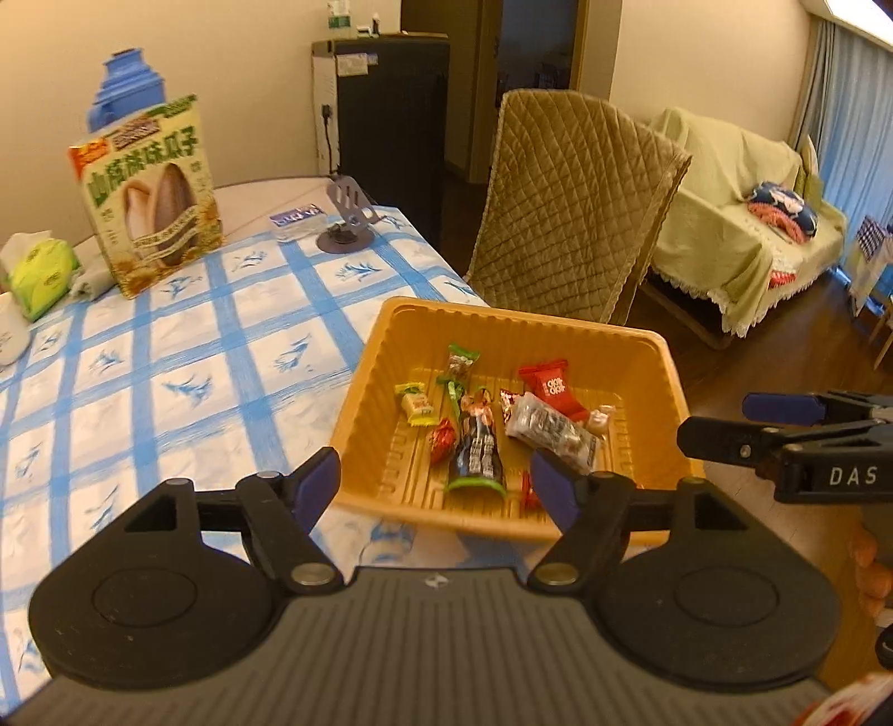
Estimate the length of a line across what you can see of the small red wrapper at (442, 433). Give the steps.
Real span ~ 3.2 cm
Endpoints: (441, 420), (444, 458)
Apparent span = sqrt((444 - 441)**2 + (458 - 420)**2) = 38 px
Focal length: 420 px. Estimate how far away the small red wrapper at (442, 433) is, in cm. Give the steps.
Depth = focal length * real span / apparent span = 420 * 3.2 / 38 = 35.4 cm
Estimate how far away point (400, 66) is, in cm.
81.9
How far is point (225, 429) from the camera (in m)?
0.342
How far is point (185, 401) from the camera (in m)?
0.360
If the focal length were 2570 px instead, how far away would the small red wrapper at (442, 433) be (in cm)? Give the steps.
Depth = focal length * real span / apparent span = 2570 * 3.2 / 38 = 216.4 cm
